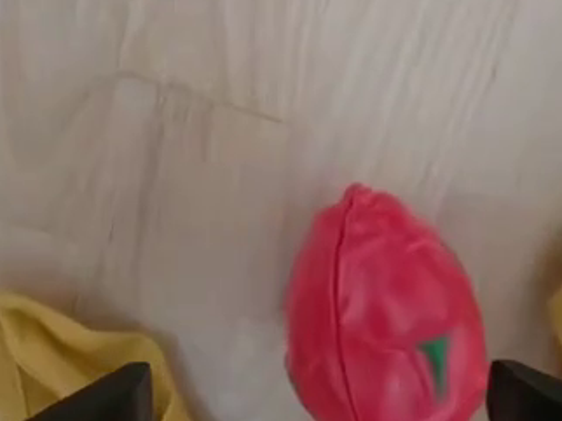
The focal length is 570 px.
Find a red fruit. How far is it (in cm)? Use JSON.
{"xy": [388, 353], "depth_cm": 11.9}
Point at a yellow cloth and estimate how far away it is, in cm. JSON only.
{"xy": [27, 353], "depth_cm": 14.8}
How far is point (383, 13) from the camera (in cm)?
14.3
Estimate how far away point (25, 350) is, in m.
0.15
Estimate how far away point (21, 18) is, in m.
0.14
